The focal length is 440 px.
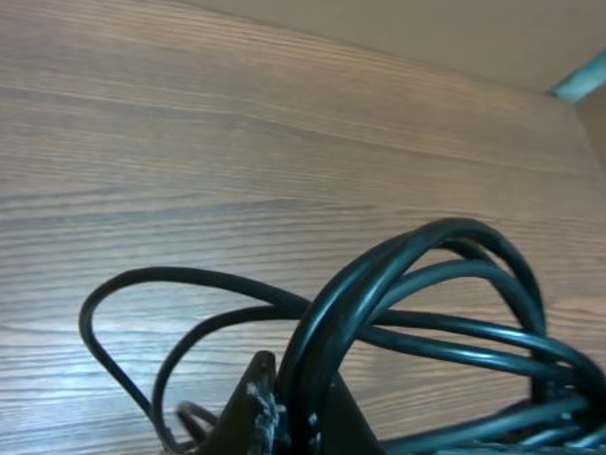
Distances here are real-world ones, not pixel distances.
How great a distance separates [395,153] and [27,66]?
0.404 metres

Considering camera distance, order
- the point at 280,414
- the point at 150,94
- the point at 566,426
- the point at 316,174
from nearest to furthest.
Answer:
the point at 280,414 < the point at 566,426 < the point at 150,94 < the point at 316,174

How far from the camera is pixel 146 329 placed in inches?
13.64

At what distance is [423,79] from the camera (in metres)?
0.638

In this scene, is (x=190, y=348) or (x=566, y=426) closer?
(x=566, y=426)

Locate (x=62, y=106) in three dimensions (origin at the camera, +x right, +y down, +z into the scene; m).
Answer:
(-0.221, -0.111, 0.396)

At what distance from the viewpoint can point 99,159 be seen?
389mm

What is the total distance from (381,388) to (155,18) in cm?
46.0

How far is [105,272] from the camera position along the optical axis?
0.352 m

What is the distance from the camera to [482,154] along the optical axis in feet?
2.030

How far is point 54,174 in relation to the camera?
1.207 ft

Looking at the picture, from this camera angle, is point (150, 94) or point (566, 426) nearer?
point (566, 426)

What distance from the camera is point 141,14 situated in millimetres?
478

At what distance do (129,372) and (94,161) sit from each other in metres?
0.187

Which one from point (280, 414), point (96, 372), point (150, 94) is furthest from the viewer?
point (150, 94)

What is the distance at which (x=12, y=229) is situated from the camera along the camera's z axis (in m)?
0.337

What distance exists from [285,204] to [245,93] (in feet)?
0.466

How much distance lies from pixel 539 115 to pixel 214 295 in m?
0.641

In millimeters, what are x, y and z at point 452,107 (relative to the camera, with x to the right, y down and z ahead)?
(221, -177, 639)

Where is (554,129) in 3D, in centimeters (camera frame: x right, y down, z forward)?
(42.6, -16.7, 73.0)

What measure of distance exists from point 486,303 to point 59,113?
0.487 meters

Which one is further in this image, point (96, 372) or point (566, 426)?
point (96, 372)

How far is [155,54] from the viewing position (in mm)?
462
